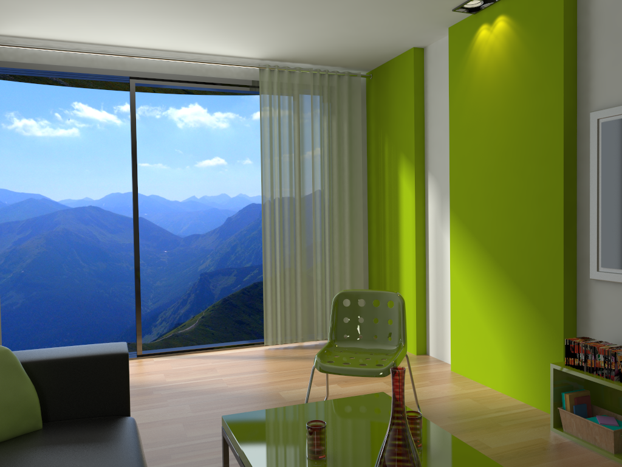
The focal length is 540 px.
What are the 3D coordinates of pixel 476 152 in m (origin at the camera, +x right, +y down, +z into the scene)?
(1.18, -0.58, 3.84)

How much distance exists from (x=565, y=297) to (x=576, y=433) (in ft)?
2.45

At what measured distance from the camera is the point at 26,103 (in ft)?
31.7

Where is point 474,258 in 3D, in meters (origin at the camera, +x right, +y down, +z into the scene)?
(1.18, 0.18, 3.89)

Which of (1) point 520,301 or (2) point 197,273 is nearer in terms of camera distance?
(1) point 520,301

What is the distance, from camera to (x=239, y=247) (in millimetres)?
11039

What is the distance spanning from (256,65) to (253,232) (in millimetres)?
6400

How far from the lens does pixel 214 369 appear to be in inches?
170

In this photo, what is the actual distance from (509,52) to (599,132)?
87cm

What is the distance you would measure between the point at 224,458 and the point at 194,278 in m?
8.79

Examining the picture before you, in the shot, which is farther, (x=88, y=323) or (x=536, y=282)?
(x=88, y=323)

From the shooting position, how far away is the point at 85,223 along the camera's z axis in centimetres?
1019

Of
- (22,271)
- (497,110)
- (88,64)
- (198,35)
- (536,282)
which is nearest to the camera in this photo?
(536,282)

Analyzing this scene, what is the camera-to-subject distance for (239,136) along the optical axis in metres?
11.0

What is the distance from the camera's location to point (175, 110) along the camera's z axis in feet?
35.3

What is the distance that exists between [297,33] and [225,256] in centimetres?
733

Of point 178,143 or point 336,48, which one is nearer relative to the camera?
point 336,48

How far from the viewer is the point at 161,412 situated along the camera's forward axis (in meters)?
3.39

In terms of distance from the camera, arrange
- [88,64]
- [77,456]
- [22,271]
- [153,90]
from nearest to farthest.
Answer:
[77,456], [88,64], [22,271], [153,90]

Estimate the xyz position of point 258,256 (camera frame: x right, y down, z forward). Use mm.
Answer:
(-1079, 480, 11062)

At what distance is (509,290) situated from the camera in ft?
11.7

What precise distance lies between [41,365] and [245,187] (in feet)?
29.0

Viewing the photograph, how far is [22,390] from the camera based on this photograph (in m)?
2.14
